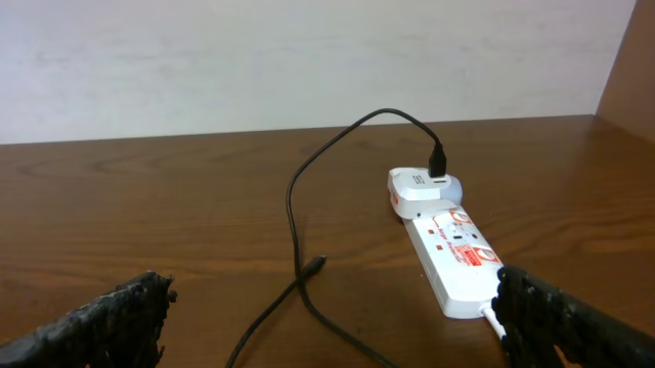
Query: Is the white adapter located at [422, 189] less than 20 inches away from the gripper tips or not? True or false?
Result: true
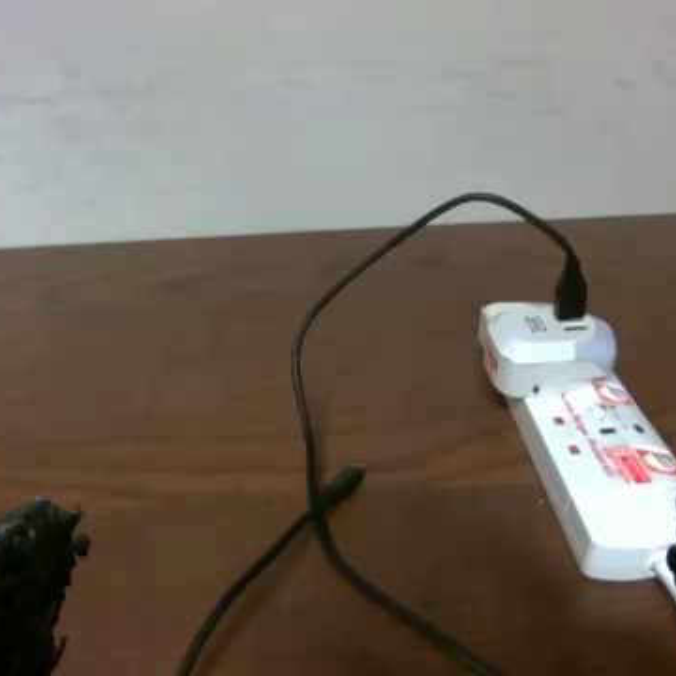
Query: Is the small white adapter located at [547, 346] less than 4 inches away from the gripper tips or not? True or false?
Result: false
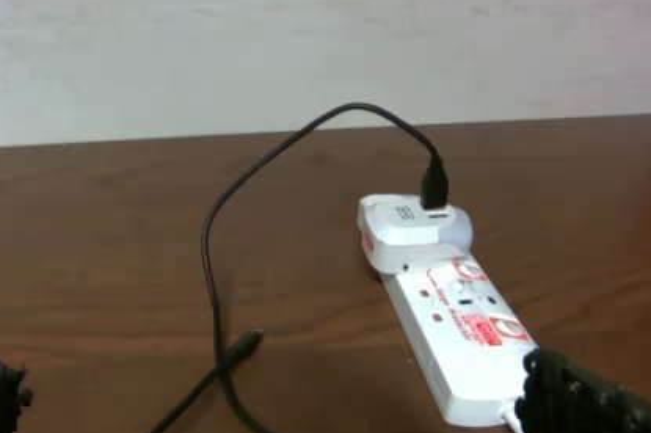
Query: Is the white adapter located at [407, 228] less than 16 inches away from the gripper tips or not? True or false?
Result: true
